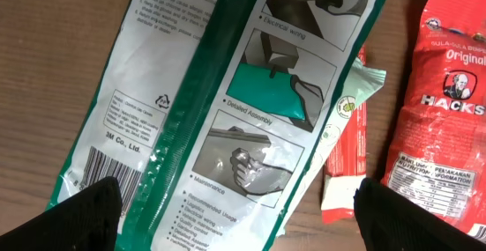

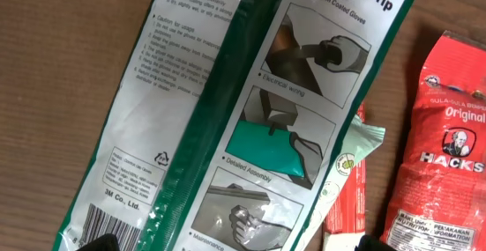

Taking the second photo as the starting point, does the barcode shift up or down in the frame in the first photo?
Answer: Up
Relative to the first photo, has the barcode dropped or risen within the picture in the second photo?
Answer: Dropped
